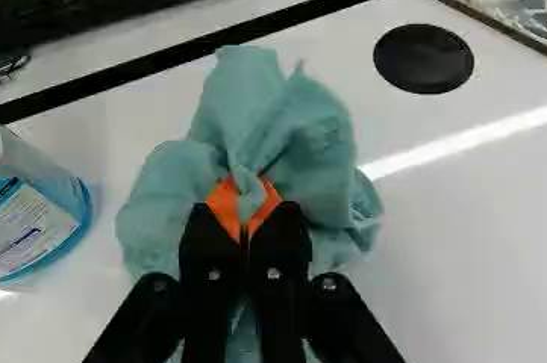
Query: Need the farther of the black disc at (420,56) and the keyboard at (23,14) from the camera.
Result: The keyboard is the farther one.
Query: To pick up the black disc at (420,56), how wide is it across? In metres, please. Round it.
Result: roughly 0.09 metres
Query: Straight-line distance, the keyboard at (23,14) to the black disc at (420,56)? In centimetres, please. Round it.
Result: The distance is about 45 centimetres.
